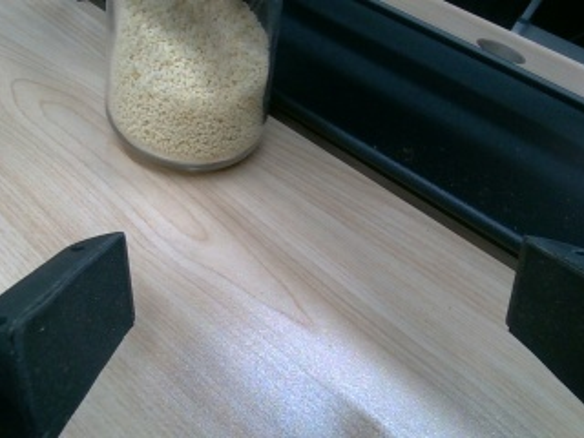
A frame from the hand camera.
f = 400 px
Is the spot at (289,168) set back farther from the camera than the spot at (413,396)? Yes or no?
Yes.

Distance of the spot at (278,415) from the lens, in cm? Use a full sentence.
Measured from the camera, the spot at (278,415) is 10.7 centimetres away.

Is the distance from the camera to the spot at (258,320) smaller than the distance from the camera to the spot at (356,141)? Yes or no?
Yes.

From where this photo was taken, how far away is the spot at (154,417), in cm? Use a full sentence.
The distance between the lens and the spot at (154,417) is 9.9 centimetres.

